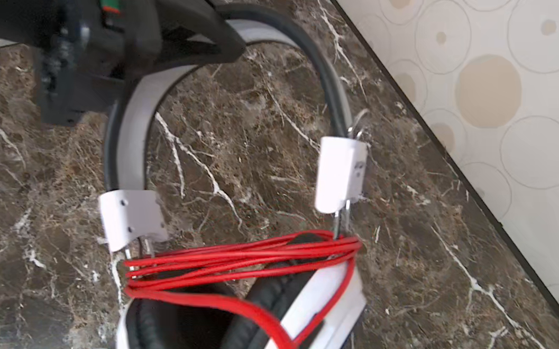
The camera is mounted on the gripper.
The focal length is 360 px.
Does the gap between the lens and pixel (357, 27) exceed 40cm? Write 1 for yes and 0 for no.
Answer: 1
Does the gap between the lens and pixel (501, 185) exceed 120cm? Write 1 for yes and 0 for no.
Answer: 0
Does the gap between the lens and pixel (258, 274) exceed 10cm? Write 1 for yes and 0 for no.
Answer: 1
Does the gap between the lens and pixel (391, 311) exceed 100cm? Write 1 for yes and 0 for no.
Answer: 0
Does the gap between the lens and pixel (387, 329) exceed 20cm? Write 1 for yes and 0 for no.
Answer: 1
